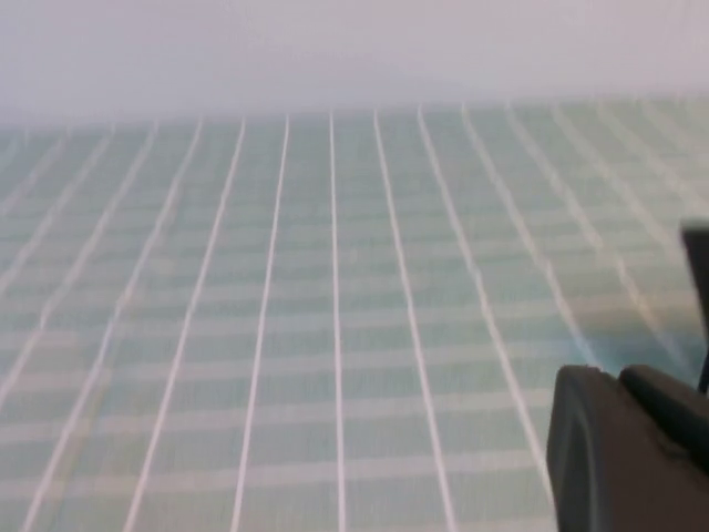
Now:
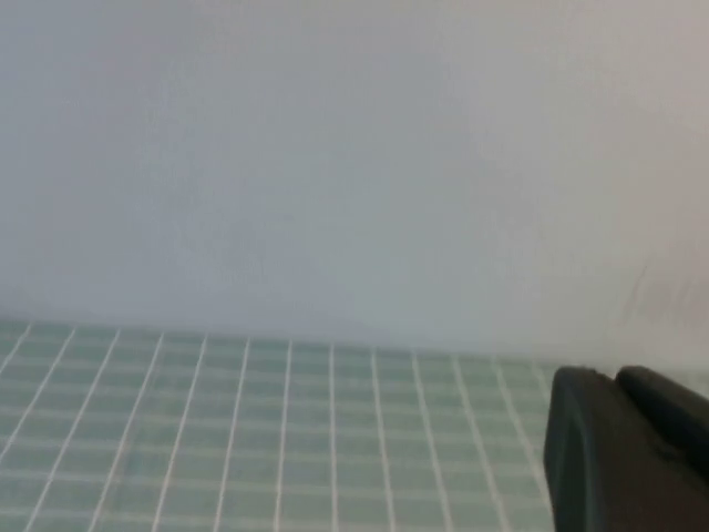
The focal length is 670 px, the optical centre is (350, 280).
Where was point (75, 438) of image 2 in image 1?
[135, 175]
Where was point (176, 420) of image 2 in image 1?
[232, 156]
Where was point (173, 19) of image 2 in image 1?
out of view
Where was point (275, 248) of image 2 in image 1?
out of view
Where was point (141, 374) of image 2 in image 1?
[191, 134]
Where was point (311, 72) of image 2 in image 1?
out of view
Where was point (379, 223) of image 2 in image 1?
out of view
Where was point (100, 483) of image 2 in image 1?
[165, 196]
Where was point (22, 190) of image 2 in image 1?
out of view
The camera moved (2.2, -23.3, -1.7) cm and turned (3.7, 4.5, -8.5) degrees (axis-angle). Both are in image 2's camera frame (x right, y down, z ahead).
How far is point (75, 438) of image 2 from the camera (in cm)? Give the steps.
Same point in image 1: (135, 175)
Lens distortion: small
Corrected for the turn = (135, 175) rotated by (-3.7, -4.5, 8.5) degrees = (93, 181)
Disparity in y = 181 - 438 = -257 px
Pixels from centre = 181 - 280 = -99 px
Depth = (focal length × move down - pixels from centre × move ahead) / disparity = (670 × (-23.3) - (-99) × (-1.7)) / (-257) = (-15611 - 168.3) / (-257) = -15779.3 / (-257) = 61.4 cm
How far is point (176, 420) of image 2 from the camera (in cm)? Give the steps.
Same point in image 1: (232, 156)
Lens distortion: small
Corrected for the turn = (232, 156) rotated by (-3.7, -4.5, 8.5) degrees = (195, 179)
Disparity in y = 179 - 420 = -241 px
Pixels from centre = 179 - 280 = -101 px
Depth = (focal length × move down - pixels from centre × move ahead) / disparity = (670 × (-23.3) - (-101) × (-1.7)) / (-241) = (-15611 - 171.7) / (-241) = -15782.7 / (-241) = 65.5 cm
